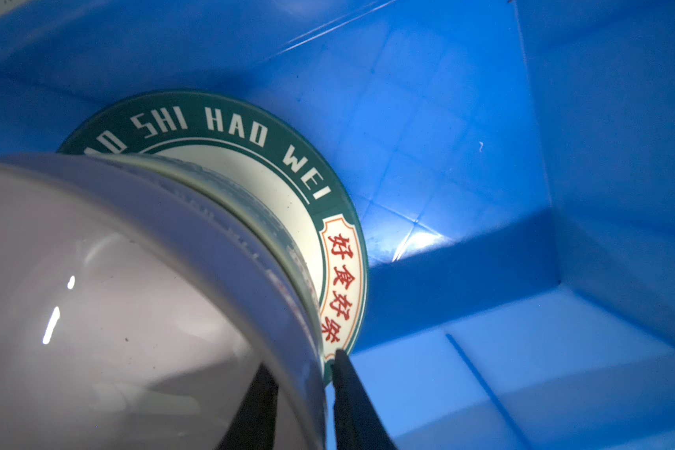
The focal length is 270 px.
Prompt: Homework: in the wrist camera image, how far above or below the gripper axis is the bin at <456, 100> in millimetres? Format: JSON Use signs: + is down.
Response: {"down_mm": -72}

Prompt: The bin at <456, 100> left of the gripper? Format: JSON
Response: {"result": false}

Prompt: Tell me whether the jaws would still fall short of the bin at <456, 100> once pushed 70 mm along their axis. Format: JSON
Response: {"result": true}

